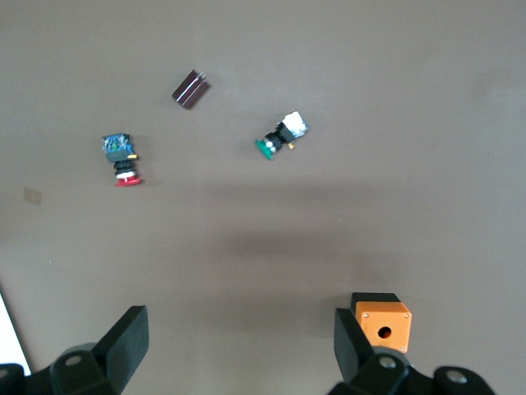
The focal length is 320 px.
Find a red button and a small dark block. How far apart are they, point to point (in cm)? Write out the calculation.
Red button: pixel (122, 160), depth ≈ 48.8 cm
Small dark block: pixel (189, 89), depth ≈ 46.3 cm
Gap across the image ≈ 15.0 cm
Depth gap = 48.8 - 46.3 = 2.5 cm
Straight-line distance = sqrt(gap across the image^2 + depth gap^2) = sqrt(15.0^2 + 2.5^2) = 15.2 cm
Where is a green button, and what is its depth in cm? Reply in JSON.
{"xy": [281, 138], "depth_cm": 47.6}
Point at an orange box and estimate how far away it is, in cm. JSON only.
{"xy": [382, 321], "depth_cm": 49.8}
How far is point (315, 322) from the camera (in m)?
0.56
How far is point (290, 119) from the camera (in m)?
0.47
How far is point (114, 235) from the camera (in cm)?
53.2
